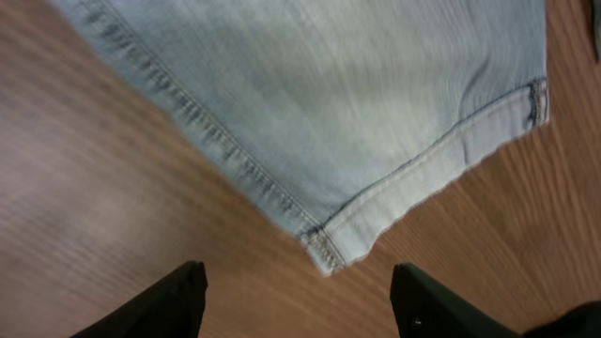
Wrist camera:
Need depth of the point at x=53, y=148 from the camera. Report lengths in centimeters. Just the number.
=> 15
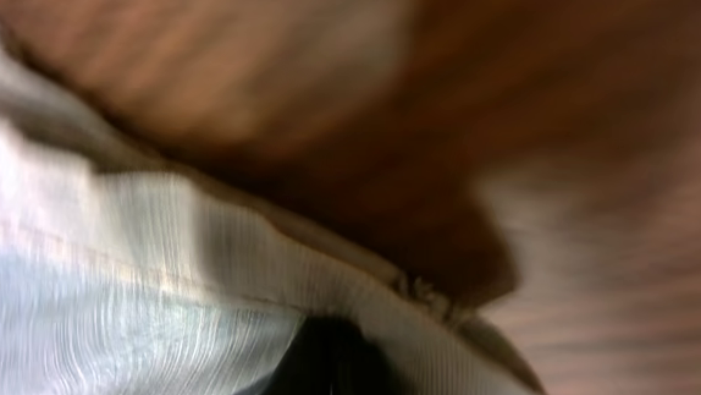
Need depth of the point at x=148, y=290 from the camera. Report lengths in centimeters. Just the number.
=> 10
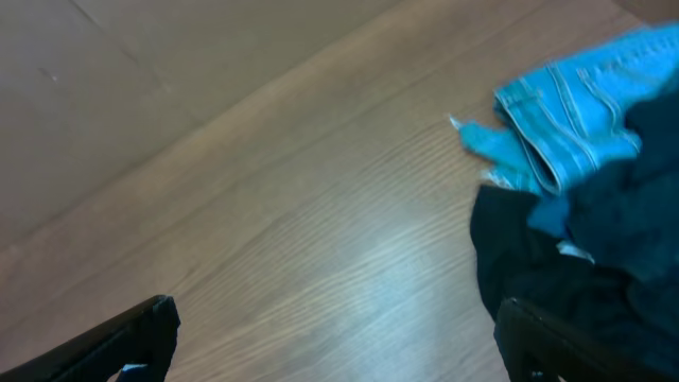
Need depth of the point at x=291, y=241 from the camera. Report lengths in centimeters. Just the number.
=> 52
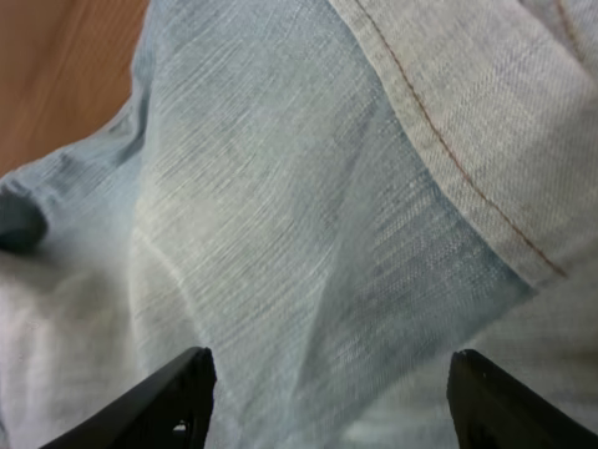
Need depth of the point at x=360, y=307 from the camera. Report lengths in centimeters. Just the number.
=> 14
